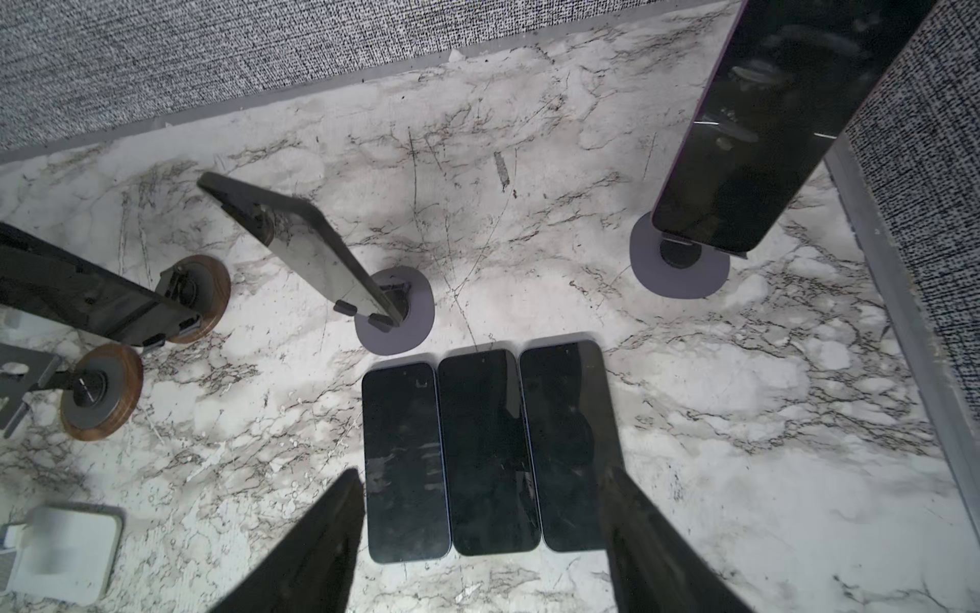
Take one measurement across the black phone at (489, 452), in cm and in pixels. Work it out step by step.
Actual size: about 7.0 cm
Edge pixels: (444, 457), (527, 448)
Apparent size = sqrt((527 - 444)^2 + (457 - 448)^2) = 83 px
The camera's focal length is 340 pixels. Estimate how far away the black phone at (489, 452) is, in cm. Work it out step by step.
Depth = focal length * actual size / apparent size = 340 * 7.0 / 83 = 28.7 cm
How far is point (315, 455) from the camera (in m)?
0.315
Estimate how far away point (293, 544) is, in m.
0.067
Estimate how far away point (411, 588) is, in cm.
27.6
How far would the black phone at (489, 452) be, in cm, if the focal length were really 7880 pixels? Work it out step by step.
Depth = focal length * actual size / apparent size = 7880 * 7.0 / 83 = 664.6 cm
